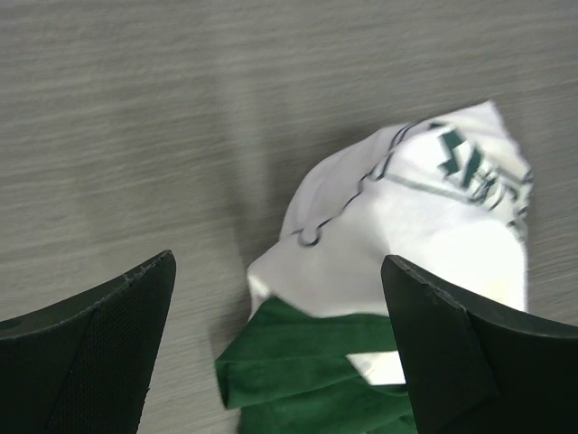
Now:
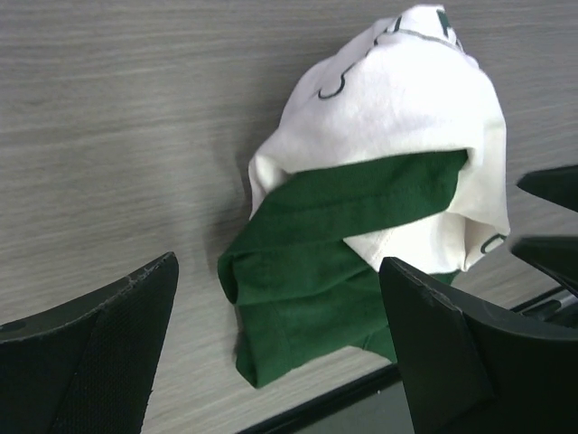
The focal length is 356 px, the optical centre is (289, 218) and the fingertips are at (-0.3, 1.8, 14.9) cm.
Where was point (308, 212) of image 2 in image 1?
[300, 327]
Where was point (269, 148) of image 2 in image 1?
[258, 271]
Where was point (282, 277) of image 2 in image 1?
[277, 378]
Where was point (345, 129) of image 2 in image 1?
[319, 282]
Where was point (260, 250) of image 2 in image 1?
[252, 360]
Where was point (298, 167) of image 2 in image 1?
[284, 296]
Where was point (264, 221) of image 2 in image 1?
[256, 331]
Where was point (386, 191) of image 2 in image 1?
[375, 321]
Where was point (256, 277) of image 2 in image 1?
[251, 380]
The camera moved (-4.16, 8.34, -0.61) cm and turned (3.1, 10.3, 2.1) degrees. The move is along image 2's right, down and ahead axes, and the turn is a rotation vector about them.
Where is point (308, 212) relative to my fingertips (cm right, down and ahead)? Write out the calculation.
In image 1: (300, 327)
Lens distortion: small
Corrected for the turn = (300, 327) rotated by (-3.1, -10.3, -2.1) degrees = (240, 350)
Parallax in y = 350 − 212 = 138 px
Pixels from centre = 350 − 218 = 132 px
Depth = (focal length × move down − pixels from centre × move ahead) / parallax = (356 × 8.34 − 132 × (-0.61)) / 138 = (2969.04 − (-80.52)) / 138 = 3049.56 / 138 = 22.1 cm
Right of the camera = (x − centre x) × depth / focal length = (308 − 289) × 22.1 / 356 = 1.2 cm
Down from the camera = (y − centre y) × depth / focal length = (212 − 218) × 22.1 / 356 = -0.4 cm
Offset = (right, down, depth) − fingertips = (1.2, -0.4, 22.1) − (-0.3, 1.8, 14.9) = (1.5, -2.2, 7.2) cm
Would the fingertips close on that exact spot? no
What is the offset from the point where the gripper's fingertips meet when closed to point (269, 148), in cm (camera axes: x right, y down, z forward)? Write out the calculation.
In image 1: (258, 271)
Lens distortion: small
Corrected for the turn = (258, 271) rotated by (-3.1, -10.3, -2.1) degrees = (194, 295)
Parallax in y = 295 − 148 = 147 px
Pixels from centre = 295 − 218 = 77 px
Depth = (focal length × move down − pixels from centre × move ahead) / parallax = (356 × 8.34 − 77 × (-0.61)) / 147 = (2969.04 − (-46.97)) / 147 = 3016.01 / 147 = 20.5 cm
Right of the camera = (x − centre x) × depth / focal length = (269 − 289) × 20.5 / 356 = -1.2 cm
Down from the camera = (y − centre y) × depth / focal length = (148 − 218) × 20.5 / 356 = -4.0 cm
Offset = (right, down, depth) − fingertips = (-1.2, -4.0, 20.5) − (-0.3, 1.8, 14.9) = (-0.9, -5.8, 5.6) cm
Would the fingertips close on that exact spot? no
